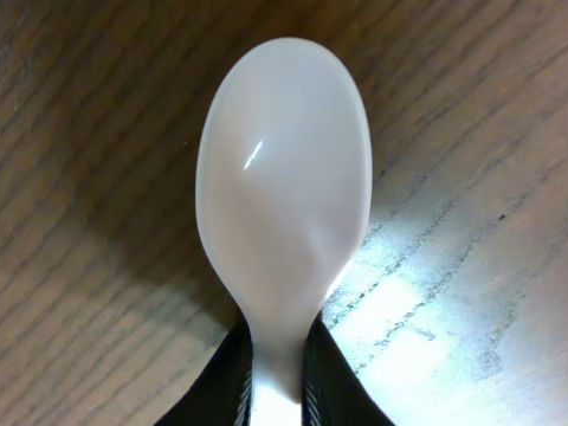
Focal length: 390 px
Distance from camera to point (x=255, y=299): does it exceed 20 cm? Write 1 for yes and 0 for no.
0

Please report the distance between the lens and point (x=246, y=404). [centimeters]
8.2 cm

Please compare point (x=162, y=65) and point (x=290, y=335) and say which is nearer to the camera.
point (x=162, y=65)

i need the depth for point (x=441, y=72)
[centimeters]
6.9 cm

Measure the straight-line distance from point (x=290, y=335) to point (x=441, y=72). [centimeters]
6.3 cm

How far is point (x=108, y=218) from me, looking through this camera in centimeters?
8.1 cm

